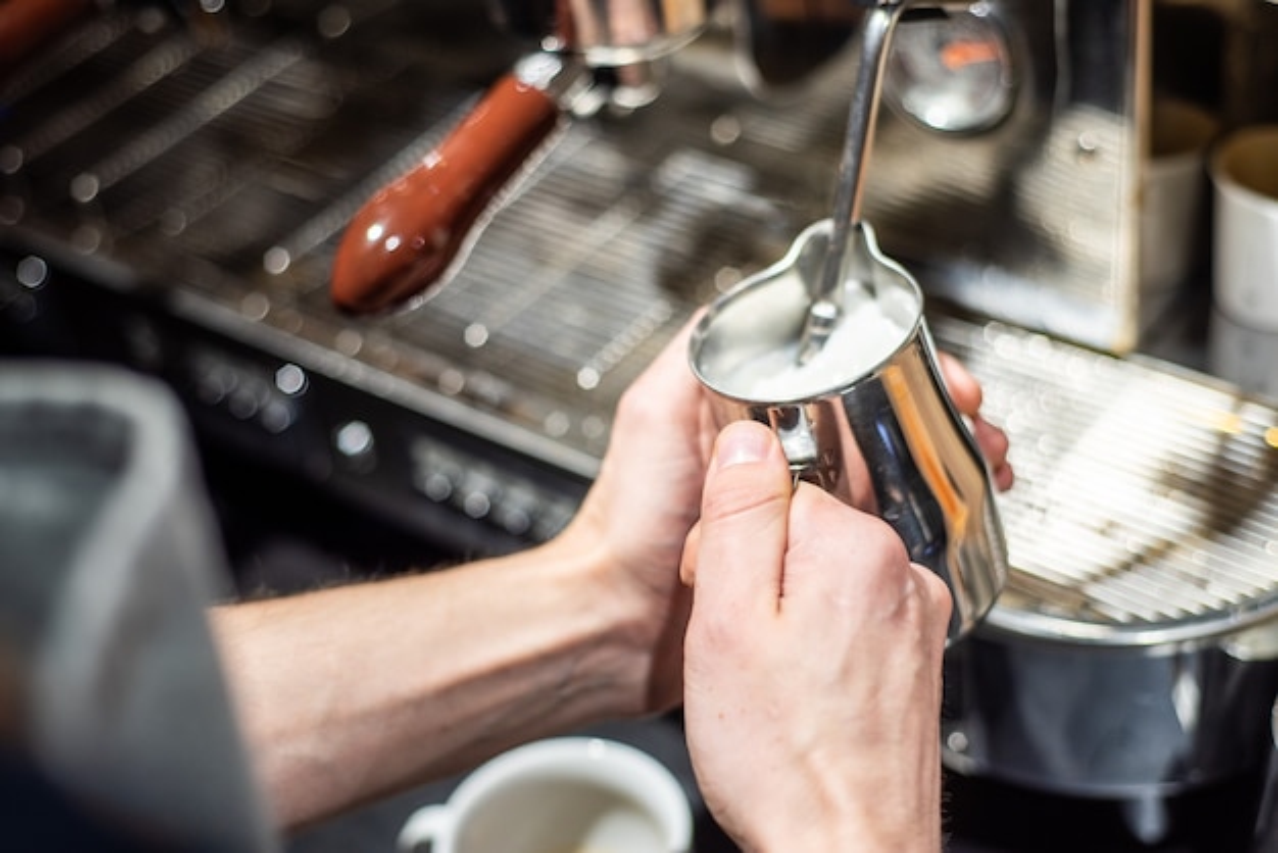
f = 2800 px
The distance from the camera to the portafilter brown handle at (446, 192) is 90.8cm.
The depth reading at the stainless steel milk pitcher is 80.6cm.
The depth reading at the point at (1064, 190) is 105.6cm.
